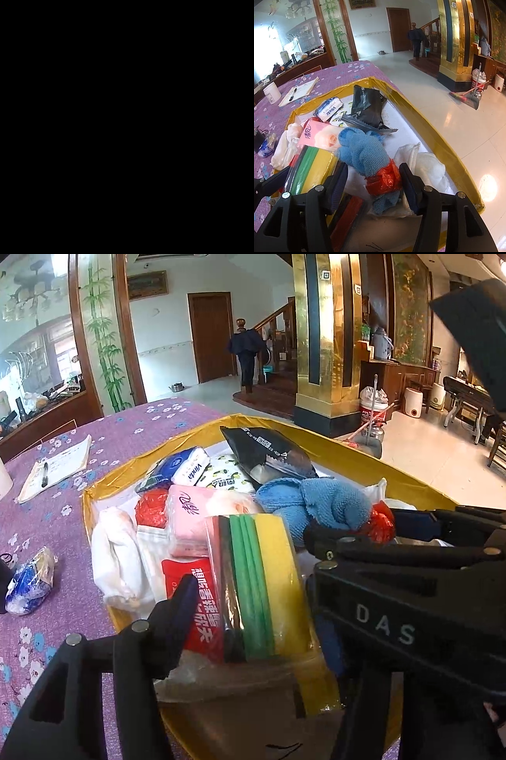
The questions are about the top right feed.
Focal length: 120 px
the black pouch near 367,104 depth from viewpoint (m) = 0.173
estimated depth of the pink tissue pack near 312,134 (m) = 0.150
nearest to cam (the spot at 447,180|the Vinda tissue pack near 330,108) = spot at 447,180
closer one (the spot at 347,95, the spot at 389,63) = spot at 347,95
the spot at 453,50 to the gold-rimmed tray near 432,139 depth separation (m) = 1.159
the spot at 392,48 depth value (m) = 4.054
